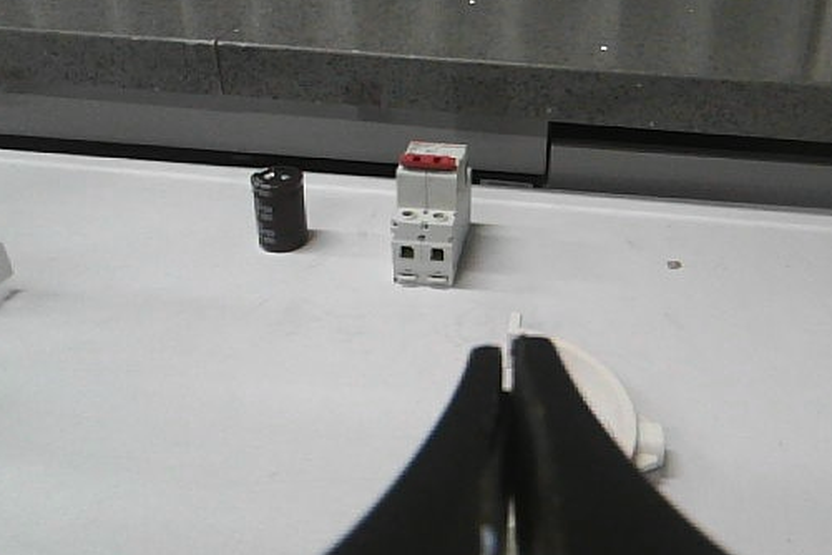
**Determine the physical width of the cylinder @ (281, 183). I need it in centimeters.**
About 3 cm

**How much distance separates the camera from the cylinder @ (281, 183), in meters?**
About 0.49 m

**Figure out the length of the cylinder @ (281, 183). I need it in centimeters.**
About 5 cm

